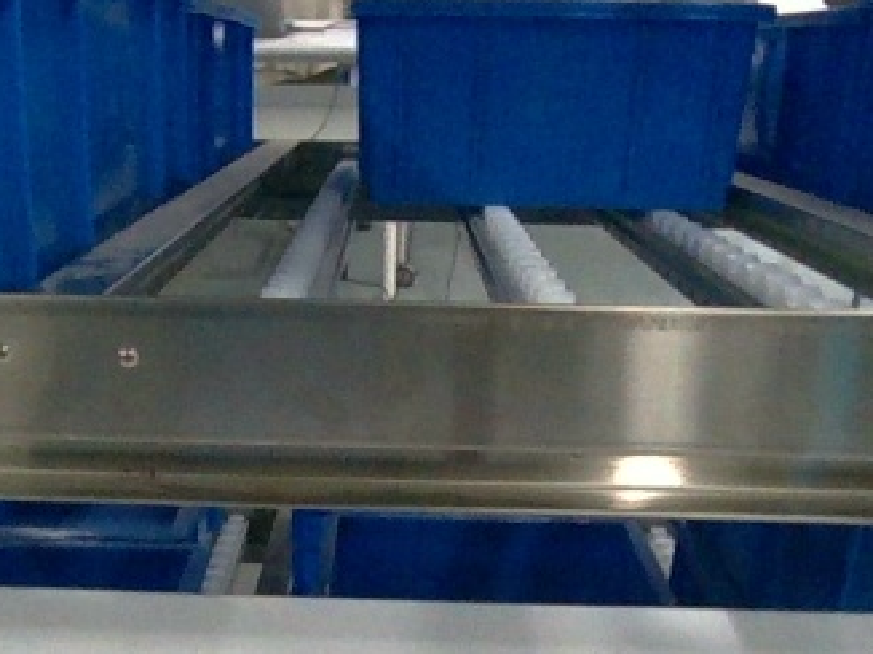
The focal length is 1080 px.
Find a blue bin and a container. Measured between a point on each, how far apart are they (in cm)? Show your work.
Blue bin: pixel (598, 103), depth ~ 90.6 cm
Container: pixel (526, 569), depth ~ 120.2 cm
Gap across the image ~ 42.6 cm
Depth gap = 120.2 - 90.6 = 29.6 cm
Straight-line distance = sqrt(gap across the image**2 + depth gap**2) = sqrt(42.6**2 + 29.6**2) = 51.9 cm
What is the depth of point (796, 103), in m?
0.979
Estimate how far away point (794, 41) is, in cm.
98.1
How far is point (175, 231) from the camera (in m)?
0.649
